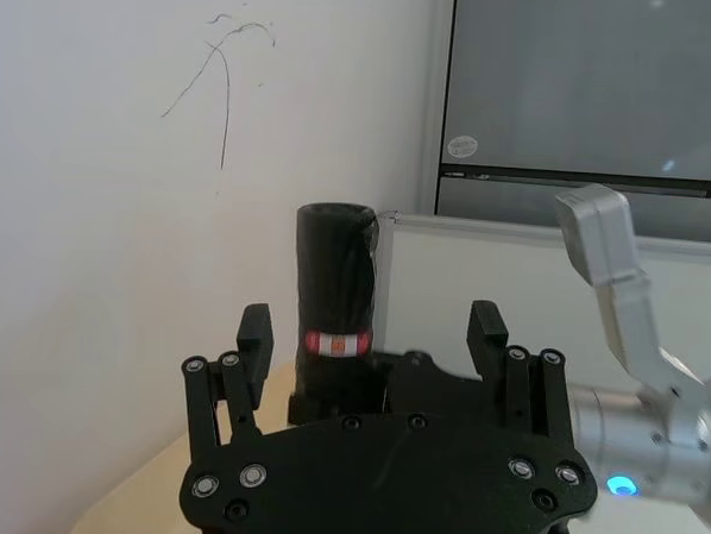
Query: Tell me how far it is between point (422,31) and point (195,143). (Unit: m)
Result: 0.662m
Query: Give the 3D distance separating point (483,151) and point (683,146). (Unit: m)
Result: 0.371m
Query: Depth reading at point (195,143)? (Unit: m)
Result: 0.422m
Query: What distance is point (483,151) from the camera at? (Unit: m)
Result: 0.997m
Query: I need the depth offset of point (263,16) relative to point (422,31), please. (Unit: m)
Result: -0.435m
